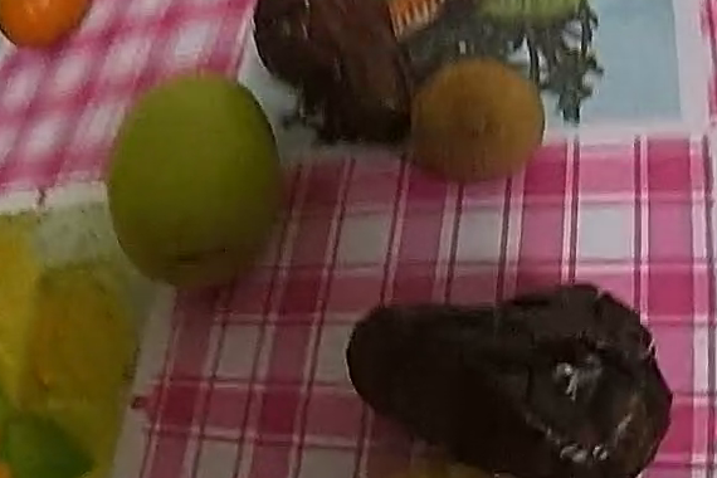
**Question:** Going from the dark wrinkled fruit near (511, 395) to the brown kiwi-like fruit near (479, 118), what are the camera-frame left/right, up/down and forward/back distances?
1. left 0.1 inches, then up 1.9 inches, then forward 1.4 inches
2. left 0.1 inches, then down 1.9 inches, then forward 1.4 inches
**Answer:** 1. left 0.1 inches, then up 1.9 inches, then forward 1.4 inches

**Question:** Does the brown kiwi-like fruit near (479, 118) span more than 2.2 inches in width?
1. No
2. Yes
**Answer:** 1. No

